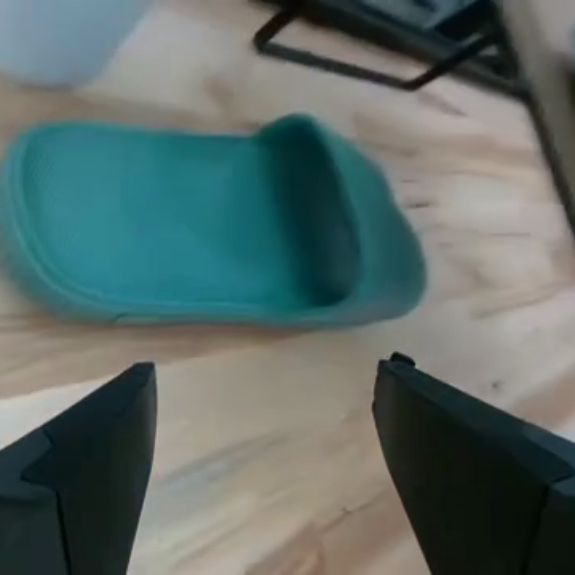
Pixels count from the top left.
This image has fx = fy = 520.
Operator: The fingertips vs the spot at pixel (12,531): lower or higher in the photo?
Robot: higher
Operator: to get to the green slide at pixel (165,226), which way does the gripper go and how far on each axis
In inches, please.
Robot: left: 1.3 inches, up: 0.2 inches, forward: 5.0 inches
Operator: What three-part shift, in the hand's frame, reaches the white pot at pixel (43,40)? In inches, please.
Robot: left: 3.1 inches, up: 3.1 inches, forward: 5.0 inches
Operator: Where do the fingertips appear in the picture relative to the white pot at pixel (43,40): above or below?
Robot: below
